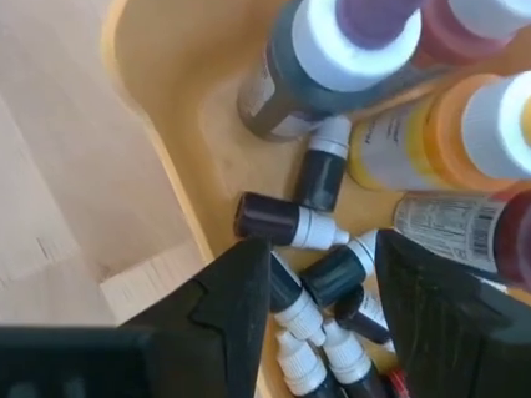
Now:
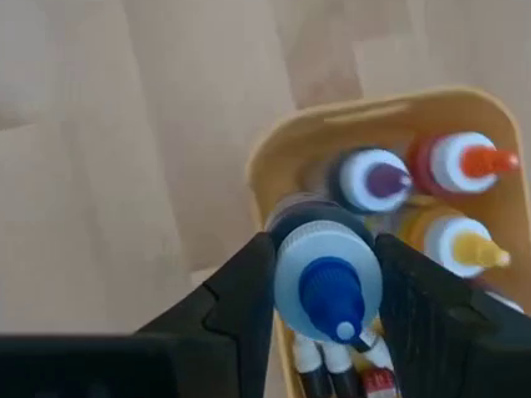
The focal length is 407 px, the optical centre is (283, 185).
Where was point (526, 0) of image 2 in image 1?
out of view
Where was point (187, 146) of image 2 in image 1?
[52, 84]
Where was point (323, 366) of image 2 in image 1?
[330, 377]
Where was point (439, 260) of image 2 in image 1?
[504, 151]
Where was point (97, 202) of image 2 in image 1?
out of view
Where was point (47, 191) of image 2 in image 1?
out of view
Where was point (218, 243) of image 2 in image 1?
[133, 227]
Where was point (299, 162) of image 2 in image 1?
[234, 81]
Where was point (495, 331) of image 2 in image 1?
on the gripper
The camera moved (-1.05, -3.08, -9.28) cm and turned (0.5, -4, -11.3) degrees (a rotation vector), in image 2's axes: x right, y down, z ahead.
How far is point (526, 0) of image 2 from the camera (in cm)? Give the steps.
In image 1: out of view, so can't triangulate
Depth ≈ 29.8 cm
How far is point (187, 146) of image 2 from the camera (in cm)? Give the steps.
In image 1: (52, 84)
Lens distortion: small
With the camera's turn undone = (52, 84) rotated by (-0.5, 4, 11.3) degrees = (111, 52)
Parallax in y = 52 - 146 = -94 px
Pixels from centre = 52 - 185 = -133 px
Depth = (focal length · move down - pixels from centre · move ahead) / parallax = (407 · (-3.08) - (-133) · (-9.28)) / (-94) = (-1253.56 - 1234.24) / (-94) = -2487.8 / (-94) = 26.5 cm
